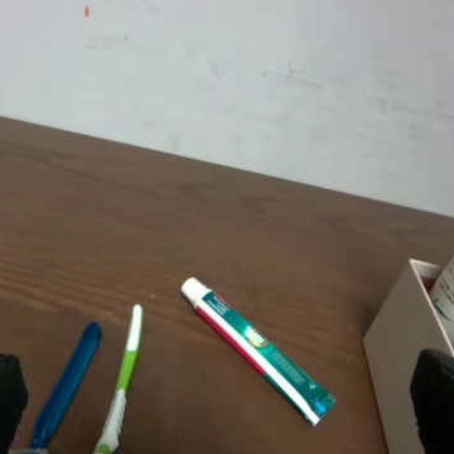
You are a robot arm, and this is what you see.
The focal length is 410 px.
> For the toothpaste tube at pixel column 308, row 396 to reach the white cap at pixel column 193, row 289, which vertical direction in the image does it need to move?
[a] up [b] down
[a] up
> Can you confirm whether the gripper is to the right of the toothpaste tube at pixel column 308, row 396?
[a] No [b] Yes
[a] No
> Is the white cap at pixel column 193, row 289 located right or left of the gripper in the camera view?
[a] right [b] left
[b] left
